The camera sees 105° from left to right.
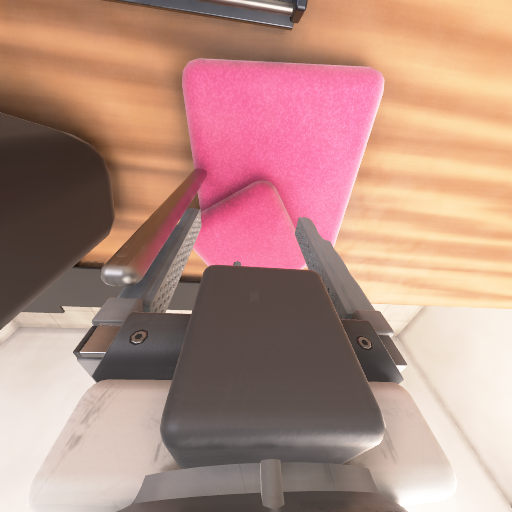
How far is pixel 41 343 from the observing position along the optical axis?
1.44m

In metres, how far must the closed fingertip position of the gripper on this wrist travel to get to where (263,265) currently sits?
0.09

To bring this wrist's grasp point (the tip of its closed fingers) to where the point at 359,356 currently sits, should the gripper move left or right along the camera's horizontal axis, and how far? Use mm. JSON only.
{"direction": "right", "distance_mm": 36}

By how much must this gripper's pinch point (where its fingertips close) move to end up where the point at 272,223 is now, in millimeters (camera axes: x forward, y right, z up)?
(41, 23, 6)

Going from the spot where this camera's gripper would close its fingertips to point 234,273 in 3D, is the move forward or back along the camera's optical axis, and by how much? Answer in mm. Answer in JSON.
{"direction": "back", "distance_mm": 118}

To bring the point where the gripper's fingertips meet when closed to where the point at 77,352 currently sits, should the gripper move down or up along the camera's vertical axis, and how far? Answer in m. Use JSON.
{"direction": "down", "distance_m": 0.058}

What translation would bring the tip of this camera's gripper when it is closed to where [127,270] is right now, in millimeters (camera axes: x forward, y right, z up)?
(-97, -41, -34)

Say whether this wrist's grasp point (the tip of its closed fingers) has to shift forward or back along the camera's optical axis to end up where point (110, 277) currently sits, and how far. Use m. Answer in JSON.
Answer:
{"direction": "back", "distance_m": 0.098}

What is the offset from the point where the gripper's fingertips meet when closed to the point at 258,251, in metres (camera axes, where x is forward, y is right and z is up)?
(0.062, 0.008, -0.024)

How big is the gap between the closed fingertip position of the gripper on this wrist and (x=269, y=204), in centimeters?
4.2

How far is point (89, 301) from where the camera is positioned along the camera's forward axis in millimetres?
333

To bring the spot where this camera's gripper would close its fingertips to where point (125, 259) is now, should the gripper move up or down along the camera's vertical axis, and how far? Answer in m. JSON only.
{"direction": "down", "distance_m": 0.030}

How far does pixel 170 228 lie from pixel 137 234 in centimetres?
1.8

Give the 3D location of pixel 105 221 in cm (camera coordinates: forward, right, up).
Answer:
(21.5, -16.6, 3.8)

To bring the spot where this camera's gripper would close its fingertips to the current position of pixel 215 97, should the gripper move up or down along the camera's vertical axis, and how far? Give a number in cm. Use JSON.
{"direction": "up", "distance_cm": 10.4}

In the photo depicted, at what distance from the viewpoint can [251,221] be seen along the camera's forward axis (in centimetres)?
20.5

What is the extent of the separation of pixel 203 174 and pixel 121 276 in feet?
0.46

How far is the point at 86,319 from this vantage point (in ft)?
4.92

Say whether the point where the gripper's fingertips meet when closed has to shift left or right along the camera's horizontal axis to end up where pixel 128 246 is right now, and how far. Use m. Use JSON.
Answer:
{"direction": "left", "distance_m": 0.046}
